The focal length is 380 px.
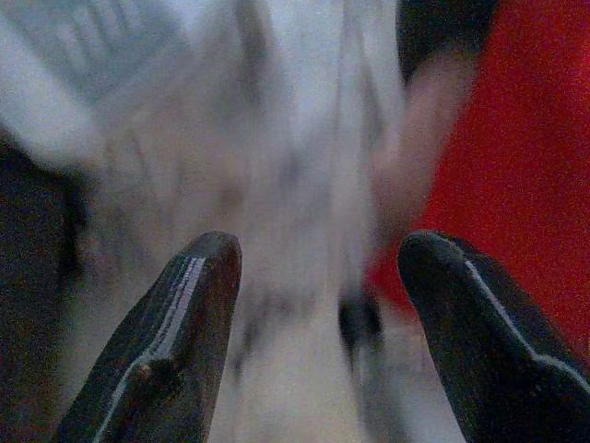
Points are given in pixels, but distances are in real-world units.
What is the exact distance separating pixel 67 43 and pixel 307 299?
500mm

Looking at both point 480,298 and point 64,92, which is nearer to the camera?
point 480,298

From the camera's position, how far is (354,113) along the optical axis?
0.679 metres

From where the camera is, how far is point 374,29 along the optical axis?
68.5cm

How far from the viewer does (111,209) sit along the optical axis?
2.506ft

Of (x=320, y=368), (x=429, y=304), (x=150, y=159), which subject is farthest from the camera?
(x=150, y=159)

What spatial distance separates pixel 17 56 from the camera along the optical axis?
28.6 cm

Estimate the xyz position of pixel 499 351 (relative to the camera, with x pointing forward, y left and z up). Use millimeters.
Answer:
(61, -33, -21)

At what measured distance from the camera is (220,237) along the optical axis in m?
0.092

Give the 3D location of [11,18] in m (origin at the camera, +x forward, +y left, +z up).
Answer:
(0.283, 0.218, 0.154)

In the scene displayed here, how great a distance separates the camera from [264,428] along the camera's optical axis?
2.106 ft

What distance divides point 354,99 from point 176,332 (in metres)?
0.678

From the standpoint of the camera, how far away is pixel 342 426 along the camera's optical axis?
2.042 feet

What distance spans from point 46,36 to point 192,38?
0.356 ft

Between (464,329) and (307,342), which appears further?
(307,342)

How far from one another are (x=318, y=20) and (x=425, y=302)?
73.1 centimetres

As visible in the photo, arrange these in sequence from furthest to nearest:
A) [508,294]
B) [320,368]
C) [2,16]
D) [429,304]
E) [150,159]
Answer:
[150,159] > [320,368] > [2,16] > [429,304] > [508,294]

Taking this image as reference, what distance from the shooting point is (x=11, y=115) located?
29.7 centimetres

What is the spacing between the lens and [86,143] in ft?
0.979

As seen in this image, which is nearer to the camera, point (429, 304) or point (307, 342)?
point (429, 304)

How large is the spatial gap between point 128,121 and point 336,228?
0.424 m

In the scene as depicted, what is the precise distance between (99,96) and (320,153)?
0.437 meters

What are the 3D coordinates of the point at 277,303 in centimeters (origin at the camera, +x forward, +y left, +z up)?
(65.8, 3.4, -14.6)
